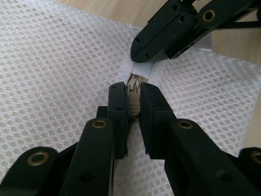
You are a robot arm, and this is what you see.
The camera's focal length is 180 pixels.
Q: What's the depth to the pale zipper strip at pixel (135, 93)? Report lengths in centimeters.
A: ~10.6 cm.
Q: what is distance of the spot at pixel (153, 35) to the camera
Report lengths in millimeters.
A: ~99 mm.
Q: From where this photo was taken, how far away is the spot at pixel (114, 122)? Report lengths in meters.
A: ~0.071 m.
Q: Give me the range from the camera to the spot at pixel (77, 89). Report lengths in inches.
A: ~4.4 in.
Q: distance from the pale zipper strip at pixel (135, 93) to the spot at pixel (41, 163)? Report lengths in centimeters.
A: ~6.6 cm.
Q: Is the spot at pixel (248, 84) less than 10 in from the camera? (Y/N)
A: Y.
